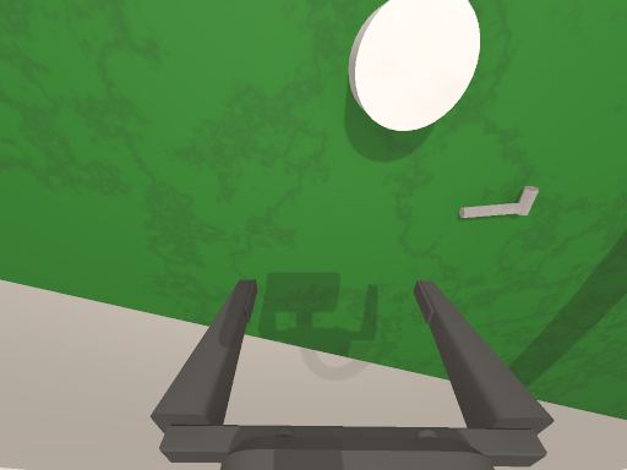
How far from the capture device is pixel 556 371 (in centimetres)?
31.2

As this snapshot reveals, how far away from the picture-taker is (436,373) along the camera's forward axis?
1.030ft

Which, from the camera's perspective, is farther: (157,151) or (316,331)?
(316,331)

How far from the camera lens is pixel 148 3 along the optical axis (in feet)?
0.380

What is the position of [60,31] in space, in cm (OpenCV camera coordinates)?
(-12.1, -9.8, 12.1)

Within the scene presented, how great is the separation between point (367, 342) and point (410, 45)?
0.258 m

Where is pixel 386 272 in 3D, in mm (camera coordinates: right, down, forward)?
(62, 32, 214)

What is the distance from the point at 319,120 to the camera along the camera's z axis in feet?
0.476

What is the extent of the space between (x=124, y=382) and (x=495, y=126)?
220.6 cm

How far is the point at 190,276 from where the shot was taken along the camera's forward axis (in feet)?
0.706

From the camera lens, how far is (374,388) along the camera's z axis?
1.677 m

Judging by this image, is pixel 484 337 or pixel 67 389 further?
pixel 67 389

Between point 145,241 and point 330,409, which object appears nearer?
point 145,241

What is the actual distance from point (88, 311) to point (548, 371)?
1640 millimetres

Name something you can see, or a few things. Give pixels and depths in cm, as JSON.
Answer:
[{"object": "hex key", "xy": [503, 208], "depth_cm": 17.1}, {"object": "cylinder", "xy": [414, 60], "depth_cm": 10.9}]

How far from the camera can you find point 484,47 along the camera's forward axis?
126 mm

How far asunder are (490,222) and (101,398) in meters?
2.497

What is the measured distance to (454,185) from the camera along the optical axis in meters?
0.169
